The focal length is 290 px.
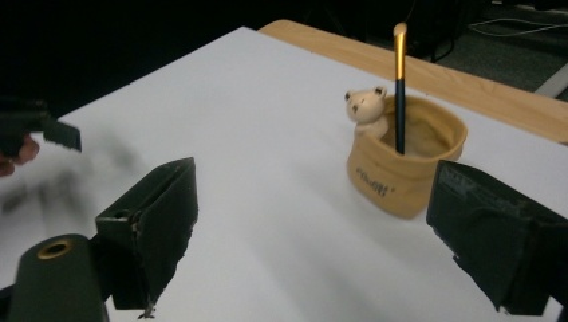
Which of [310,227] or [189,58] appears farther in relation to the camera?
[189,58]

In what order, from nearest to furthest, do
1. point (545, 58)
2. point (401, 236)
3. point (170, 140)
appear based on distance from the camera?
point (401, 236), point (170, 140), point (545, 58)

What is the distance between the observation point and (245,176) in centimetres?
31.3

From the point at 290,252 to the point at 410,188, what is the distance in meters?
0.110

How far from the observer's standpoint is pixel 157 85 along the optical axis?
48.3cm

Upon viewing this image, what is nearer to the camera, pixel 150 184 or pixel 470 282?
pixel 150 184

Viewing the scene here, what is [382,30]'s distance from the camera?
1496mm

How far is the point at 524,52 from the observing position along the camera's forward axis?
4.660ft

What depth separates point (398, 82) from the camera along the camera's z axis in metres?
0.234

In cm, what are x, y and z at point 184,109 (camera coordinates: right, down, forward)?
(-14.4, -7.4, 42.0)

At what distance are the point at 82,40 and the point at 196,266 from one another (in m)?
0.931

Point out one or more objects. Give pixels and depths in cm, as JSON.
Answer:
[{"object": "tan fabric pot", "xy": [409, 164], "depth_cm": 19.9}]

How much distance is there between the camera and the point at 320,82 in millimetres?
409

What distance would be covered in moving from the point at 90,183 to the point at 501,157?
17.54 inches

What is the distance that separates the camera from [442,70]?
415 mm

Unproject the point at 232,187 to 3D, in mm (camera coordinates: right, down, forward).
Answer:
(-54, 28, 306)

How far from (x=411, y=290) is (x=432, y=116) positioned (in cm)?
13.5

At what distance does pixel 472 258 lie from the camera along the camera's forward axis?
0.254 ft
